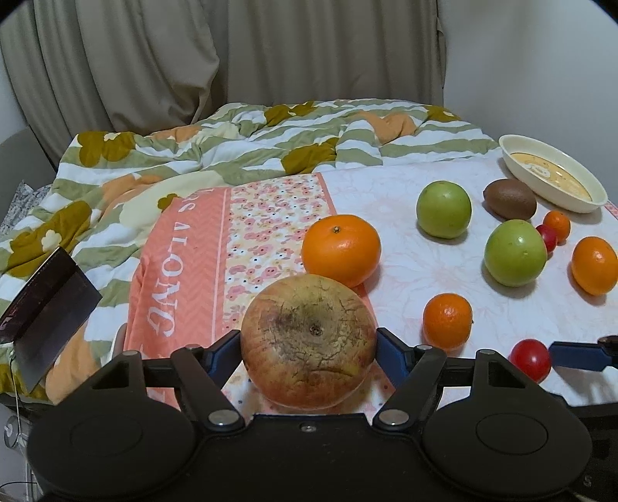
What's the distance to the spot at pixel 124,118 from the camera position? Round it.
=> 98 centimetres
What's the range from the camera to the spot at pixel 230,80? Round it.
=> 110 centimetres
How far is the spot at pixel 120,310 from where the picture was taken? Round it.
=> 46 centimetres
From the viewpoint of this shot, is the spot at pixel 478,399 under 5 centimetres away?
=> Nope
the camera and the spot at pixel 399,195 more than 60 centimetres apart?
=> Nope
